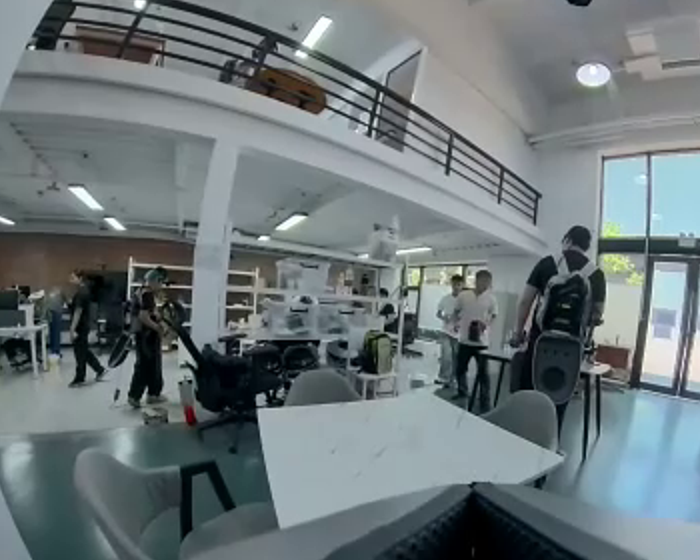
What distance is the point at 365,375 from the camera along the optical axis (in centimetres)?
276.9

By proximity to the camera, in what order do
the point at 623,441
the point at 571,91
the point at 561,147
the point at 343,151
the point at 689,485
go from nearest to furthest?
the point at 689,485 → the point at 623,441 → the point at 343,151 → the point at 571,91 → the point at 561,147

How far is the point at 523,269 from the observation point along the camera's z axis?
4.689 m

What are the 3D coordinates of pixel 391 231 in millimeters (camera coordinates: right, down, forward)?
(443, -559, 3472)

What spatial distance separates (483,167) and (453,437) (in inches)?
161.93

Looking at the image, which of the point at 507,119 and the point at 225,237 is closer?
the point at 225,237

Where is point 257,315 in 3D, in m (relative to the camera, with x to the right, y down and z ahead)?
(-0.927, 0.328, 3.143)

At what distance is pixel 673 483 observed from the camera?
0.983 metres

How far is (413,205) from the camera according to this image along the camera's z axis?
3646 mm

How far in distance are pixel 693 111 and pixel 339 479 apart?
5702 millimetres

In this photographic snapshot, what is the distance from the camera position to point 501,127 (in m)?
4.404

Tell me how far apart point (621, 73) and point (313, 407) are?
5.517m

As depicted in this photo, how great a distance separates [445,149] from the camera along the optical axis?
3.877 meters

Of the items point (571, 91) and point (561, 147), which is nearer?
point (571, 91)

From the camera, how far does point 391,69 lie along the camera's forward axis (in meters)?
4.358

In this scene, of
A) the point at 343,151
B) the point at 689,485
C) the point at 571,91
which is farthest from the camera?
the point at 571,91

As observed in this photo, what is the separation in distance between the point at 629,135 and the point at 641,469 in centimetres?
507.5

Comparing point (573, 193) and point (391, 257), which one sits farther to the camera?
point (573, 193)

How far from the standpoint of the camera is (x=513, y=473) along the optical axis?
544mm

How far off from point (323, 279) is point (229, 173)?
1.273m

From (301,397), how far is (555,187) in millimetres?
5465

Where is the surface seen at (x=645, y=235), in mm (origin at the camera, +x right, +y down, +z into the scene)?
(4383, -927, 3234)

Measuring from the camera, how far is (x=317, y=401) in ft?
4.418
